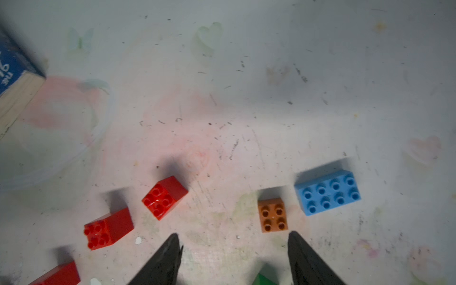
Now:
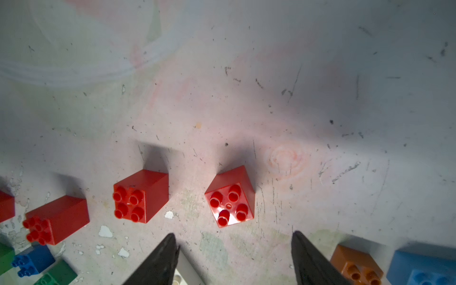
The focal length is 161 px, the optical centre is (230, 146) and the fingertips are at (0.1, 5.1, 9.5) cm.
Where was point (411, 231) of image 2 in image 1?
[293, 167]
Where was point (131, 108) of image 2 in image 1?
[91, 172]
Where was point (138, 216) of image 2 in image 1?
[104, 240]
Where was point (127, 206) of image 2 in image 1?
[96, 238]
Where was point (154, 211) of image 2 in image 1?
[119, 235]
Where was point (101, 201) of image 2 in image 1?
[86, 256]
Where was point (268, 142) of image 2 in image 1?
[181, 153]
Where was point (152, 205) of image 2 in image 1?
[116, 230]
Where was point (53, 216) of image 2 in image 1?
[45, 280]
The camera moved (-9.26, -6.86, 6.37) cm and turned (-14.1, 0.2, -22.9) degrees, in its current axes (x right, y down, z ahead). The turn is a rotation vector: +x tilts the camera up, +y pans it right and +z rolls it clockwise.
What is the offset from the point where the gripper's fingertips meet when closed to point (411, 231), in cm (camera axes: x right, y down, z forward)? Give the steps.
Same point in image 1: (293, 167)
Lens distortion: small
With the camera's turn undone = (293, 167) rotated by (14.1, -0.2, 22.9) degrees = (286, 151)
Shift in x = 286 - 411 = -125 px
Pixels from centre = 286 - 230 = 56 px
Depth = (focal length × move right - pixels from centre × move ahead) / shift = (161 × (-9.26) - 56 × 6.37) / (-125) = (-1490.86 - 356.72) / (-125) = -1847.58 / (-125) = 14.8 cm
Right of the camera ≈ 16.8 cm
Down from the camera ≈ 7.3 cm
Offset = (right, down, depth) - fingertips = (16.8, 7.3, 14.8) - (0.1, 5.1, 9.5) = (16.7, 2.2, 5.3) cm
Is that point where the fingertips would close? no
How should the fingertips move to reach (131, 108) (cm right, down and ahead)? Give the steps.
Same point in image 1: (91, 172)
Lens distortion: small
With the camera's turn undone = (91, 172) rotated by (14.1, -0.2, 22.9) degrees = (94, 75)
Shift in x = 94 - 131 = -37 px
Pixels from centre = 94 - 230 = -136 px
Depth = (focal length × move right - pixels from centre × move ahead) / shift = (161 × (-9.26) - (-136) × 6.37) / (-37) = (-1490.86 - (-866.32)) / (-37) = -624.54 / (-37) = 16.9 cm
Right of the camera ≈ -10.5 cm
Down from the camera ≈ -3.8 cm
Offset = (right, down, depth) - fingertips = (-10.5, -3.8, 16.9) - (0.1, 5.1, 9.5) = (-10.6, -8.9, 7.4) cm
Is that point where the fingertips would close? no
